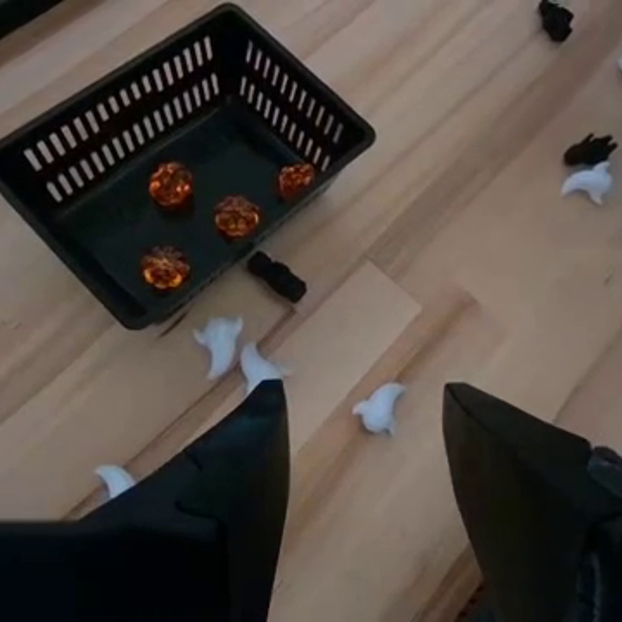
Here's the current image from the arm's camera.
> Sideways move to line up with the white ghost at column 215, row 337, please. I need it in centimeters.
Left: 6.9 centimeters
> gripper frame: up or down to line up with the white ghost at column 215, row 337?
Down
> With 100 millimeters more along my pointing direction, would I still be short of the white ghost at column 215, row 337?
Yes
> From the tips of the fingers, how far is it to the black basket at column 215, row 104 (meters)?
0.279 meters
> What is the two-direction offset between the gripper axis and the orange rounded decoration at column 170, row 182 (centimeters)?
Left: 9.7 centimeters and up: 2.0 centimeters
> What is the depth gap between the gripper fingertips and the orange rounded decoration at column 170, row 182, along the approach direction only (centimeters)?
21.2 centimeters
